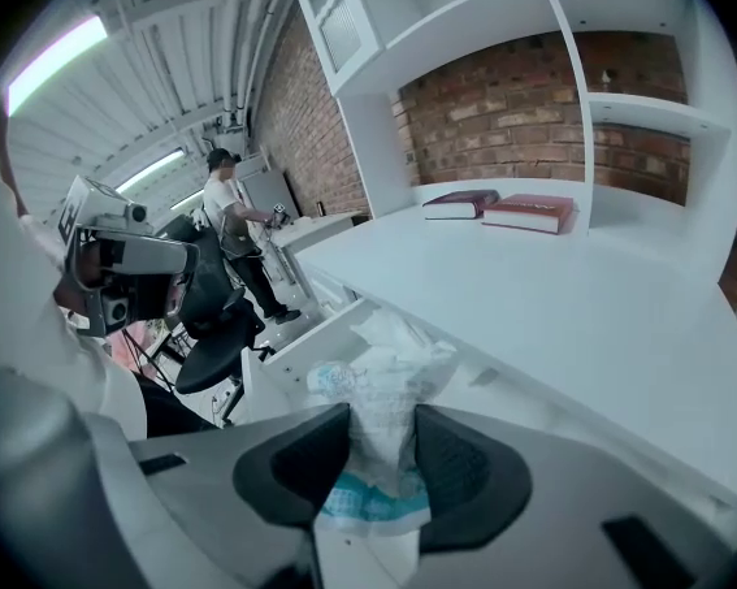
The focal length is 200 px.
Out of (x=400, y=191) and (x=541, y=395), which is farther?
(x=400, y=191)

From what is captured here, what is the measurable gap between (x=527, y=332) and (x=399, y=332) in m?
0.20

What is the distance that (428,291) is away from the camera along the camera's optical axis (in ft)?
0.79

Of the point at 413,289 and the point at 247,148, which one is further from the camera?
the point at 247,148

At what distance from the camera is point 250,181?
6.748 feet

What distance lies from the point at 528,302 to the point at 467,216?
1.199 ft

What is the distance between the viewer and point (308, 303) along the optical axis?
207.5cm

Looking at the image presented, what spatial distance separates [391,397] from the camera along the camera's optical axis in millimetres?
95

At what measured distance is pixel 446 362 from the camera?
111mm

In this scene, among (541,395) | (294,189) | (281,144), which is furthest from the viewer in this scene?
(294,189)

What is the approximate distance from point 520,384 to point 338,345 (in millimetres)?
305

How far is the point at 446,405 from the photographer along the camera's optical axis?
22.9cm

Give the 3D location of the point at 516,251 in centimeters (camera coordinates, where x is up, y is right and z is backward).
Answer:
(7.1, 23.2, -25.8)

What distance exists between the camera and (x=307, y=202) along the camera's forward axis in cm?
218.4

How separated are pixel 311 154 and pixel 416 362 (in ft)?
6.59

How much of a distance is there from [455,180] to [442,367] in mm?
857

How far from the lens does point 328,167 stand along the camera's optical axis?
1.45m

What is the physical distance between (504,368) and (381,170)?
0.84 m

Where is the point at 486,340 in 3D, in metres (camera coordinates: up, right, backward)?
(-0.039, 0.103, -0.151)

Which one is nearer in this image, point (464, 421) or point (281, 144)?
point (464, 421)

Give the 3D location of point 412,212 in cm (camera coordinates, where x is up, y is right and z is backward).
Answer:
(31.6, 16.6, -71.2)

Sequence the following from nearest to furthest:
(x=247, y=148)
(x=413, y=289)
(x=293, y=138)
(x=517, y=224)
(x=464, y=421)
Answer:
(x=464, y=421) < (x=413, y=289) < (x=517, y=224) < (x=293, y=138) < (x=247, y=148)

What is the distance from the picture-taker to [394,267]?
1.088 ft
